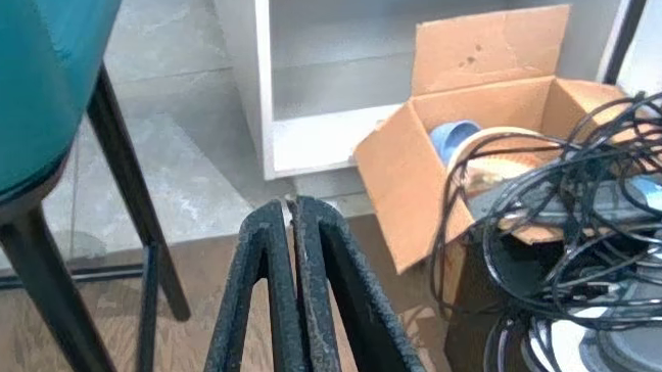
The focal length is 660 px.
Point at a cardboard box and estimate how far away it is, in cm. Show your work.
Pixel: (487, 84)
Endpoints: (365, 188), (566, 21)
Span in the image = √((566 - 365)² + (188 - 21)²) = 261 px
True span ≈ 39.0 cm
Depth = focal length · true span / span in the image = 660 · 39.0 / 261 = 98.6 cm
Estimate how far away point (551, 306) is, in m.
0.631
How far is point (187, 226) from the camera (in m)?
1.187
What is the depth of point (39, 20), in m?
0.385
